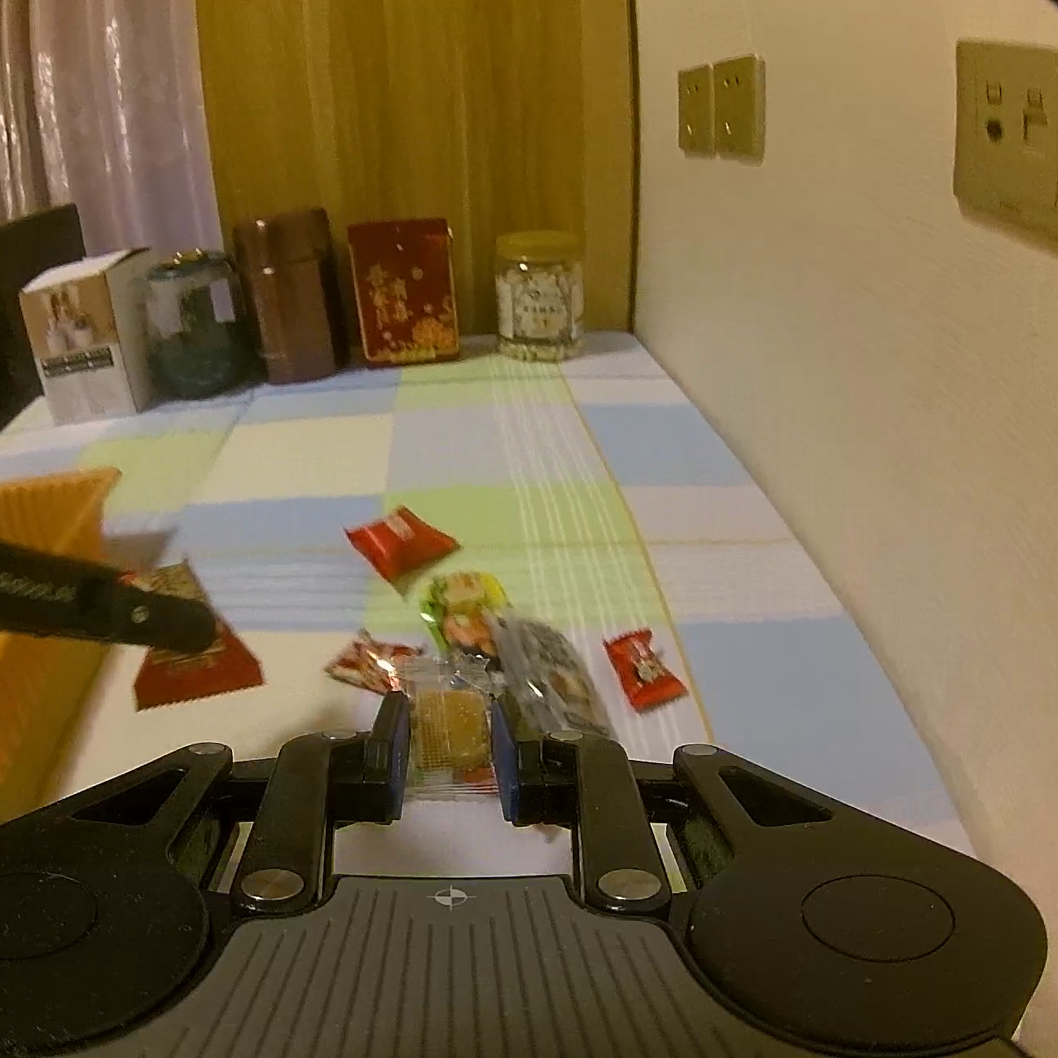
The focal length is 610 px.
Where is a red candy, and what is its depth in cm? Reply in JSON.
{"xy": [399, 545], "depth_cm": 36.8}
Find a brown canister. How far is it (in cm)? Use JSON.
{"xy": [286, 254], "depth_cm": 57.9}
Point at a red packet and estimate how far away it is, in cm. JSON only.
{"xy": [647, 684], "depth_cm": 28.6}
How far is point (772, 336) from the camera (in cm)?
39.1
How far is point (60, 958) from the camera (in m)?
0.04
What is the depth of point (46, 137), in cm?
108.6
